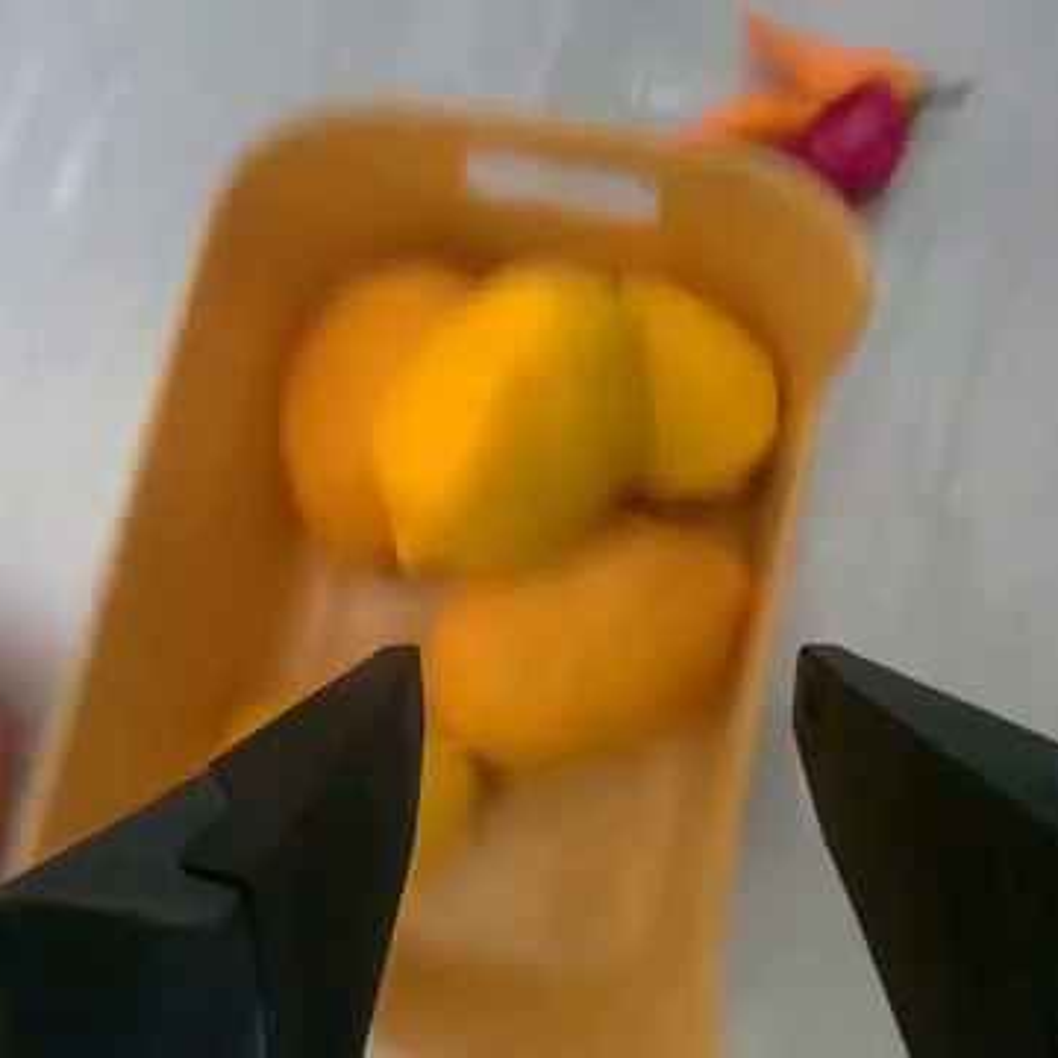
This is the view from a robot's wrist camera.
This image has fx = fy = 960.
What's the actual width across the yellow fruit seen at (518,415)? Roughly is fine. Reply in plain English. -> That'd be about 57 mm.
